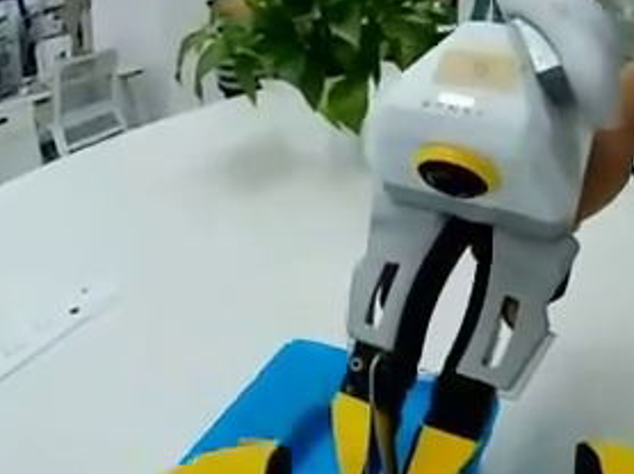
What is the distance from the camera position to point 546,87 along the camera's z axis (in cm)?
12.7

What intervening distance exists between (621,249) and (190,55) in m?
0.60

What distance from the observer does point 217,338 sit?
0.36 m

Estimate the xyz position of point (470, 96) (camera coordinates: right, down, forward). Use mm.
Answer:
(42, -39, 124)

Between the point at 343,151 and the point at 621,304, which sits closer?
the point at 621,304

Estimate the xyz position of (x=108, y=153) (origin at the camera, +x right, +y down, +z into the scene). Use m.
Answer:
(-0.438, -0.164, 0.920)

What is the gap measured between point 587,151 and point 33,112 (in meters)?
2.62

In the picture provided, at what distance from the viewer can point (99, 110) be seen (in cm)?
247.2

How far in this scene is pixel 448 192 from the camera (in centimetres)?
15.0

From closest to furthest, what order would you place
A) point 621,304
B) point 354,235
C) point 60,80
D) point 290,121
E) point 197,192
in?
point 621,304
point 354,235
point 197,192
point 290,121
point 60,80

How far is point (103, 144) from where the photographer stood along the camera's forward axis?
0.99m

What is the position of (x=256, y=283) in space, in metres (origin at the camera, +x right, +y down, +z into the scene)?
(-0.055, 0.042, 0.433)

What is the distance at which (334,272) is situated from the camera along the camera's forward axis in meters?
0.44

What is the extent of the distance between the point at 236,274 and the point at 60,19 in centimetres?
562.7

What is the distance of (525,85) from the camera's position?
0.12 meters

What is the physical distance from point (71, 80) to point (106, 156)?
189.5cm

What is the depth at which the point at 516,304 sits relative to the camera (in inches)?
6.60

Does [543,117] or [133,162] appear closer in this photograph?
[543,117]

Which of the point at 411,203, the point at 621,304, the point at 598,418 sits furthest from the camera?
the point at 621,304

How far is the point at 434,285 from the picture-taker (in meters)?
0.19

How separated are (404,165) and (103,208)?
0.59m

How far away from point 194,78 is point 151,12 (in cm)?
267.9

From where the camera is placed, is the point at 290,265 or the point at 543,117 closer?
the point at 543,117
